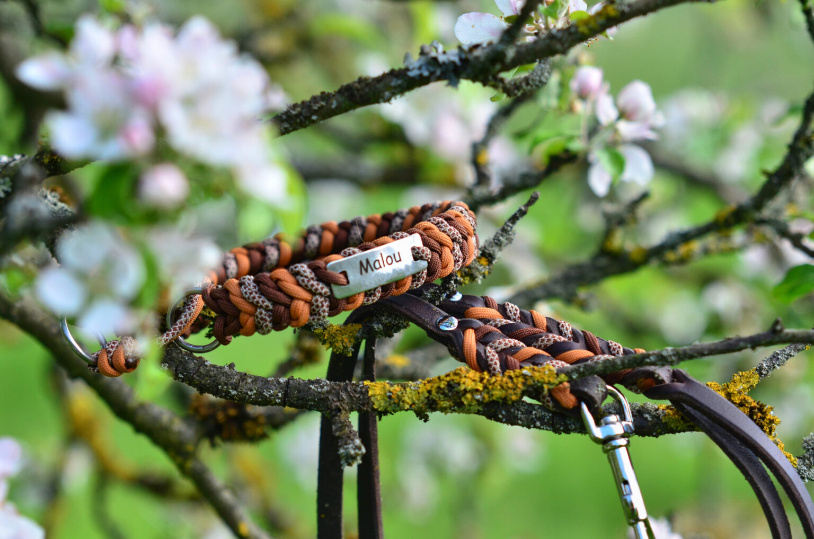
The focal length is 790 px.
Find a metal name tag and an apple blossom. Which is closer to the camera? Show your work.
Metal name tag: pixel (377, 266), depth ≈ 27.2 cm
Apple blossom: pixel (618, 127), depth ≈ 37.4 cm
Comparison: 27.2 < 37.4
Closer: metal name tag
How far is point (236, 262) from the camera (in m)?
0.329
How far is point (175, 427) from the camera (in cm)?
37.3
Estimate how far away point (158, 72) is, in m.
0.193
